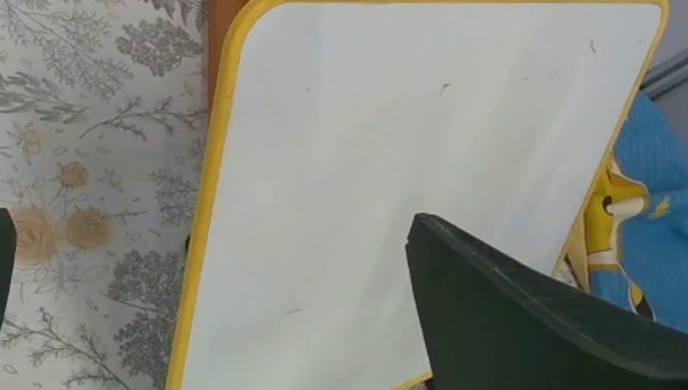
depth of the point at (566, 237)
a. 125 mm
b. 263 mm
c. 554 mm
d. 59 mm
c.

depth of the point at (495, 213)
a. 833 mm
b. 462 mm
b.

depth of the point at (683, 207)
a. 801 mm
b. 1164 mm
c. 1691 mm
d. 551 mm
a.

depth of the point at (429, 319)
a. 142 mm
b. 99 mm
a.

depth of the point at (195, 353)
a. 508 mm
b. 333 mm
b.

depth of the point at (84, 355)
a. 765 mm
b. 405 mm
b.

